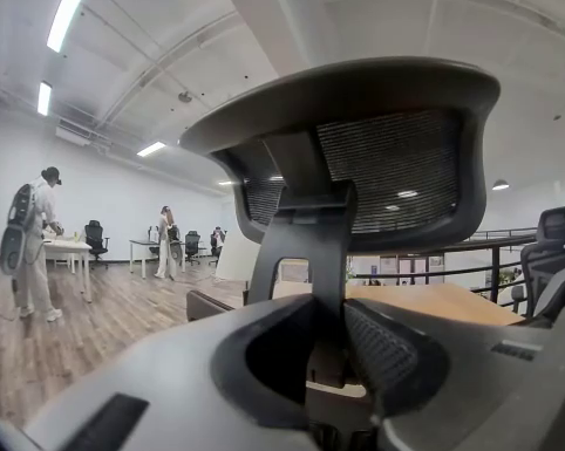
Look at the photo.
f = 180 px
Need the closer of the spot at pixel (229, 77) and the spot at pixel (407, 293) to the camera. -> The spot at pixel (407, 293).
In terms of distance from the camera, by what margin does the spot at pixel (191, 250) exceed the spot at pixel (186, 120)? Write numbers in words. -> One hundred eighty-four centimetres.
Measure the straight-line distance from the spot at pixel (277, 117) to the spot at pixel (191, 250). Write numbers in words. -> Five hundred eighty-two centimetres.
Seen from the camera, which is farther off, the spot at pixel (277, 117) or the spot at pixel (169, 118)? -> The spot at pixel (169, 118).
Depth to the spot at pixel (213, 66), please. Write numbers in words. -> One hundred ninety-nine centimetres.
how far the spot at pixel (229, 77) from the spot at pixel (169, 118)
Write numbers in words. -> One hundred ninety centimetres.
